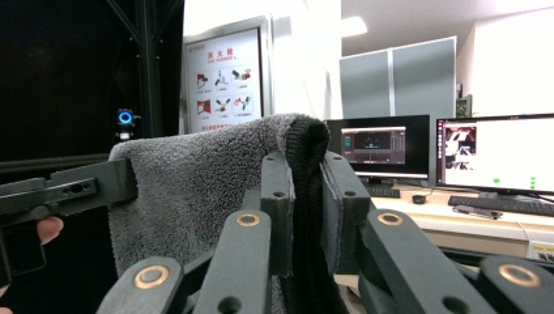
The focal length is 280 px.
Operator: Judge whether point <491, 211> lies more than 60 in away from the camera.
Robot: No.
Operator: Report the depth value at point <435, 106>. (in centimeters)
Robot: 165.2 cm.
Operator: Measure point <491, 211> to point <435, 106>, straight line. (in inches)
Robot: 28.4 in.
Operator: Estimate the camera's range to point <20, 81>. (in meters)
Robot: 1.090 m.
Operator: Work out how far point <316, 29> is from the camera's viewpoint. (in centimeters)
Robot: 181.6 cm.
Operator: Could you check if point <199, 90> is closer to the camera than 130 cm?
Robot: No.
